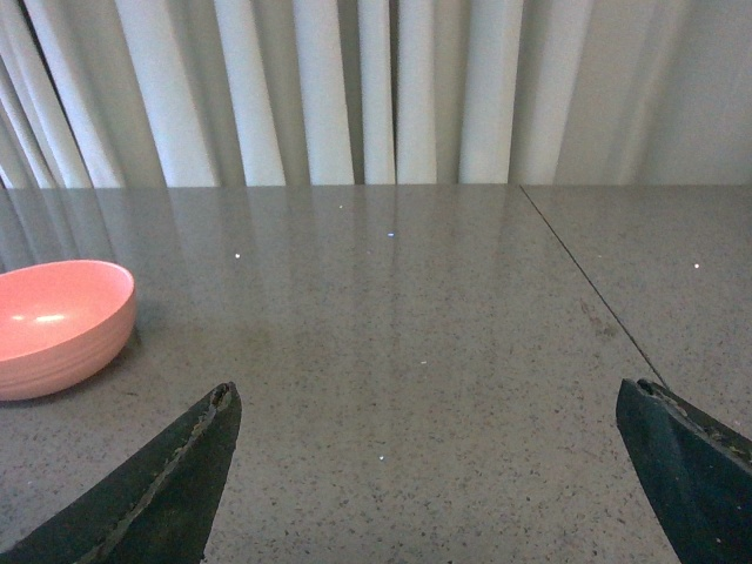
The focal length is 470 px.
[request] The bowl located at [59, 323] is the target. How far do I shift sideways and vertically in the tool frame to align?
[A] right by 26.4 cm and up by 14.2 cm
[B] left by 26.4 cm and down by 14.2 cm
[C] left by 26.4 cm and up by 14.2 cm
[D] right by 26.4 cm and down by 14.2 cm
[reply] B
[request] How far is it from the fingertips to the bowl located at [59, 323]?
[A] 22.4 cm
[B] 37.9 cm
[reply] B
